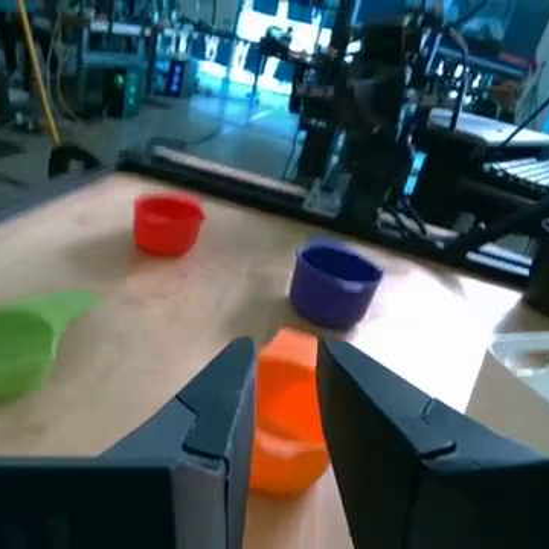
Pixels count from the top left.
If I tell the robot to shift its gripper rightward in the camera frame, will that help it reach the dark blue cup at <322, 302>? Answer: yes
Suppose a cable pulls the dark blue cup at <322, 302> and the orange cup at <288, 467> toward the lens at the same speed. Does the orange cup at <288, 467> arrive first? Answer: yes
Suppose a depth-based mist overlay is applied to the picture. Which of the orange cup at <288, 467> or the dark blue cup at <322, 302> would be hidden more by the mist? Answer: the dark blue cup
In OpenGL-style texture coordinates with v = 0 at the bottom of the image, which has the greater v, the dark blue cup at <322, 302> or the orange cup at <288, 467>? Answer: the dark blue cup
